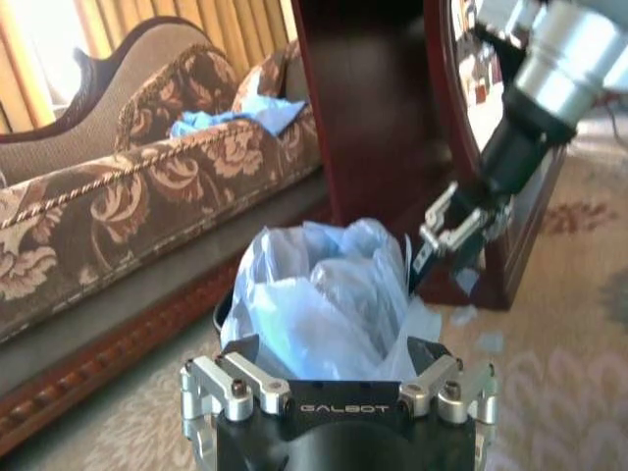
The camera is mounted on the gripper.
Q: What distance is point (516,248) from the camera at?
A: 751 millimetres
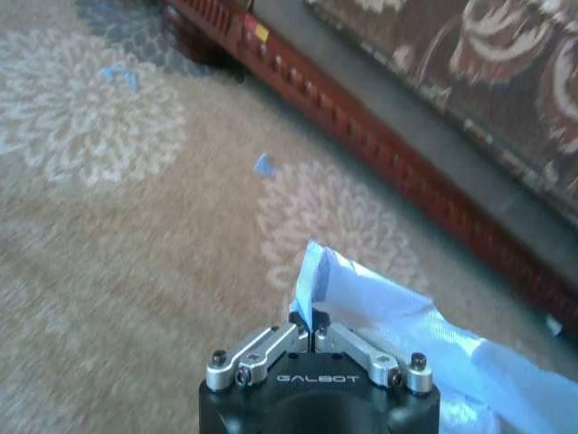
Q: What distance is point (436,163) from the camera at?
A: 680 millimetres
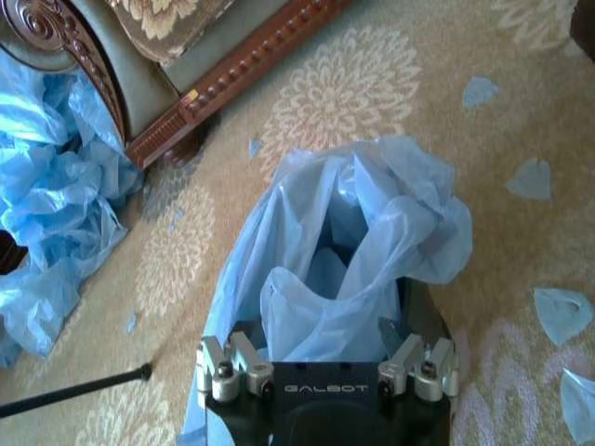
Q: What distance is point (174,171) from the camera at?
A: 1104 millimetres
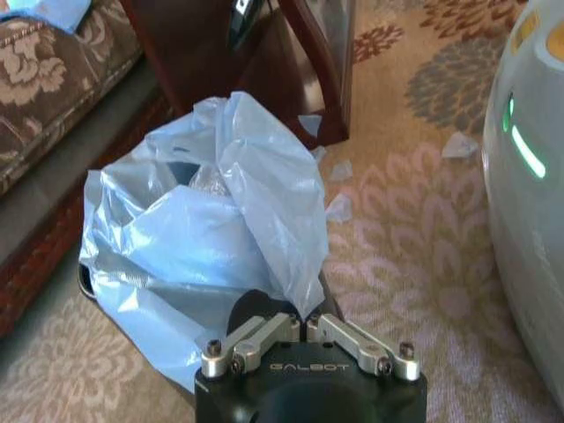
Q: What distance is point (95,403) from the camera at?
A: 531 millimetres
